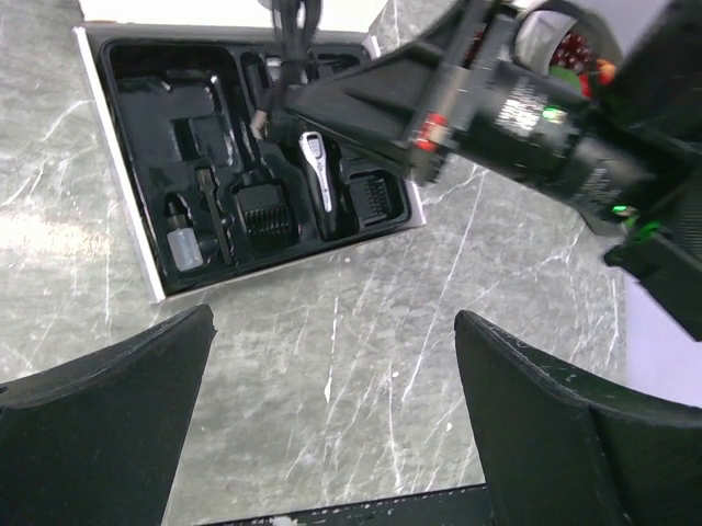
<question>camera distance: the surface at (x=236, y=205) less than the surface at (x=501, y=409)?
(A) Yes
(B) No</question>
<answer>B</answer>
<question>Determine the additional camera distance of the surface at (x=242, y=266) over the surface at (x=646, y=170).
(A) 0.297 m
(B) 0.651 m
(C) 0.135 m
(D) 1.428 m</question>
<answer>C</answer>
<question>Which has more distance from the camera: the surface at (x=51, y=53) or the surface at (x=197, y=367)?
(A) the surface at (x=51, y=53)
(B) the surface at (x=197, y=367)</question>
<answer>A</answer>
